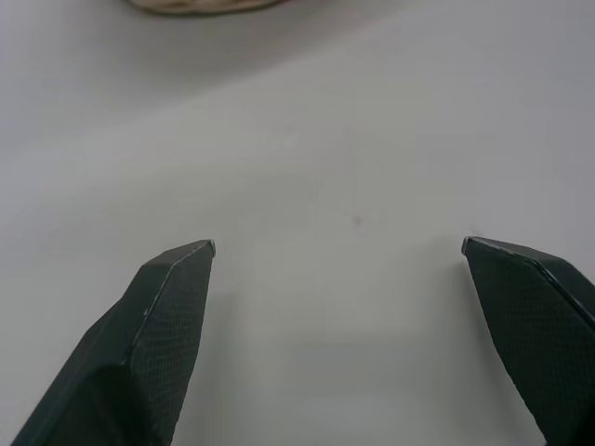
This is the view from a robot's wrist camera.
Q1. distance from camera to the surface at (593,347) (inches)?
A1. I'd say 2.4in.

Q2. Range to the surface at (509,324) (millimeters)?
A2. 79mm or so.

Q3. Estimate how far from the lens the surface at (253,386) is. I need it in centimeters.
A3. It's about 9.9cm away.

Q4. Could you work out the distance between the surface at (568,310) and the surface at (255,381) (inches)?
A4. About 2.9in apart.

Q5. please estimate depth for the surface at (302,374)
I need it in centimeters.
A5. Its depth is about 9.9cm.

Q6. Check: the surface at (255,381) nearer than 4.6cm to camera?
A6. no

